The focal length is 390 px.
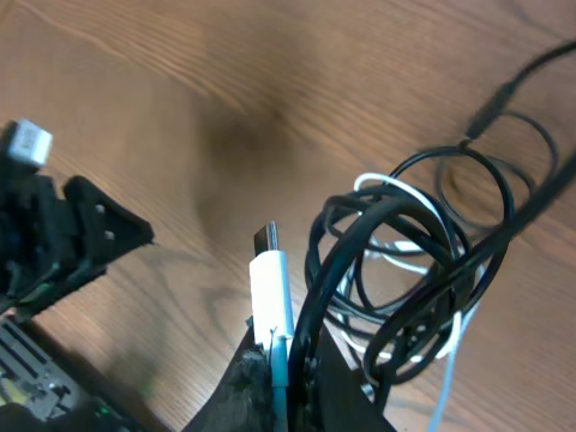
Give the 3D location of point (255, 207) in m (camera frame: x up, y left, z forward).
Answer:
(0.011, 0.040, 0.466)

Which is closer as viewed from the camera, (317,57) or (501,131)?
(501,131)

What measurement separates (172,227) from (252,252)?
114 millimetres

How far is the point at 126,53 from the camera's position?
561 mm

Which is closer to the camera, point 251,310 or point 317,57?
point 251,310

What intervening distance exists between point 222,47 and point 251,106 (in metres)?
0.10

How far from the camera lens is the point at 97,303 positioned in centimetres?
50.2

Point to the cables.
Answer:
(426, 264)

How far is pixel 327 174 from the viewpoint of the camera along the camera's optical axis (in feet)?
1.48

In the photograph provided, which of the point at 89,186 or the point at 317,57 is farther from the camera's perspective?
the point at 317,57

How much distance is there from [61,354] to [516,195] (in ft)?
1.89

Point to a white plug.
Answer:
(268,294)

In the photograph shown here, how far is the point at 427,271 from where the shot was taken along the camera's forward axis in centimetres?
40.0

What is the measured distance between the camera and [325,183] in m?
0.45

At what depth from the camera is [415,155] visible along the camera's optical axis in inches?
16.82

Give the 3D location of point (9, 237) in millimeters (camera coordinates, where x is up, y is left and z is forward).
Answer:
(-13, 167, 227)

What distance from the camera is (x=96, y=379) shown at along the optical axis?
0.48m

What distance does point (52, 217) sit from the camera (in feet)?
0.76

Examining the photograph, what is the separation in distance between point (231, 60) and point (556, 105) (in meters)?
0.38
